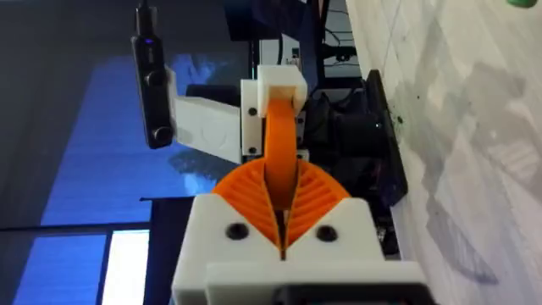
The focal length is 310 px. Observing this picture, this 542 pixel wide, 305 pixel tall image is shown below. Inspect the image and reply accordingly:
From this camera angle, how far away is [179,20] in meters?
3.233

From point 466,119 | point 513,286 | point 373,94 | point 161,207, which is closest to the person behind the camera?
point 513,286

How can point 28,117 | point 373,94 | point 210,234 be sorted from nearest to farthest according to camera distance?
point 210,234, point 373,94, point 28,117

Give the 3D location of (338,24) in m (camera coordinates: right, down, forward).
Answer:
(0.610, -1.189, 2.973)

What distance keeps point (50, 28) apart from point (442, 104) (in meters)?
4.056

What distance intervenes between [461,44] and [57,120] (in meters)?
3.469

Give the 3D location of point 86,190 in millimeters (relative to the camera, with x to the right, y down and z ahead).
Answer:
(-1670, 377, 2750)

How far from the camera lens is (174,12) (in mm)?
3282

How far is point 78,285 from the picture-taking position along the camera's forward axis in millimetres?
2544

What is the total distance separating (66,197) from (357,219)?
3.219 metres

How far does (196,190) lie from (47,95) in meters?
1.773

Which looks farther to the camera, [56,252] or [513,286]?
[56,252]

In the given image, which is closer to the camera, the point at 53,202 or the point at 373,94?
the point at 373,94

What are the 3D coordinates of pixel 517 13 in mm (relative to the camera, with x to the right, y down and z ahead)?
(165, -91, 210)

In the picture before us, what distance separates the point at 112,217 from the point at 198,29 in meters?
1.986

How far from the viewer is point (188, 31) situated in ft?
10.403

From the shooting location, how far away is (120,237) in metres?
2.678

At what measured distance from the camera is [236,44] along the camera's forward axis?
2989 mm

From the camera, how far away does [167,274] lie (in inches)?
73.01

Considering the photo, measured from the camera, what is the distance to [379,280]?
10.2cm

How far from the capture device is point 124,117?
2940mm

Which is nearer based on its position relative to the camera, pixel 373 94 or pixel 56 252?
pixel 373 94

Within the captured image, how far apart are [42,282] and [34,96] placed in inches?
68.22
